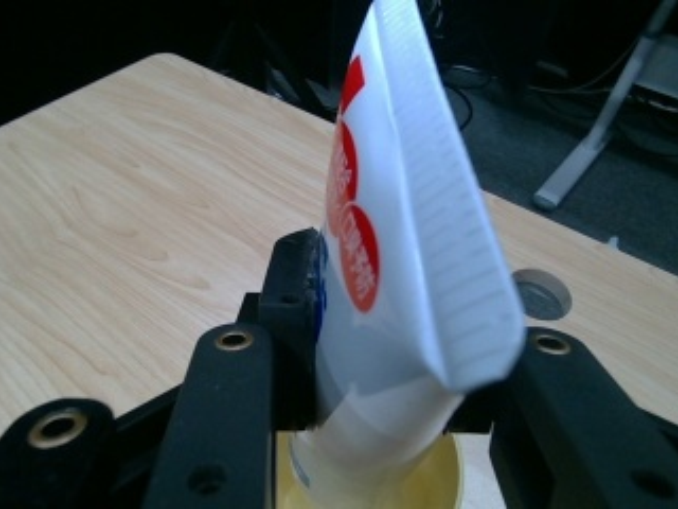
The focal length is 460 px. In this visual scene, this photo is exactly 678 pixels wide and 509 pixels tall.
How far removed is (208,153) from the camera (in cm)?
46.7

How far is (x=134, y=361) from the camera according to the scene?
0.32m

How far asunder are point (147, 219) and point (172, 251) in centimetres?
4.9

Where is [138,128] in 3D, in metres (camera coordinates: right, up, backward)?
(-0.218, 0.137, -0.494)

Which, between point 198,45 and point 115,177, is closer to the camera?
point 115,177

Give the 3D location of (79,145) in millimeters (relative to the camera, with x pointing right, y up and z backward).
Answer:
(-271, 114, -472)

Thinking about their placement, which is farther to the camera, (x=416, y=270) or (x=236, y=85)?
(x=236, y=85)

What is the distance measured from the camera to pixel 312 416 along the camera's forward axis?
87mm

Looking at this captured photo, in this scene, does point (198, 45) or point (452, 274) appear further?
point (198, 45)

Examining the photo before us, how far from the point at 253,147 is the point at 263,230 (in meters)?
0.12

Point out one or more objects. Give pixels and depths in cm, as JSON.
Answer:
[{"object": "tube", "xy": [409, 255], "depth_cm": 6.1}]

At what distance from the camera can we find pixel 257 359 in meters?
0.07

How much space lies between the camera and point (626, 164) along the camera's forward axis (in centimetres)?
150.8

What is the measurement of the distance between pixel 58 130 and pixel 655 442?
1.889ft

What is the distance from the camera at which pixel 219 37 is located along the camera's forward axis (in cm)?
135.8

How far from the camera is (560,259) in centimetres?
38.2

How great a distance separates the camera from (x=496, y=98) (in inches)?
68.54
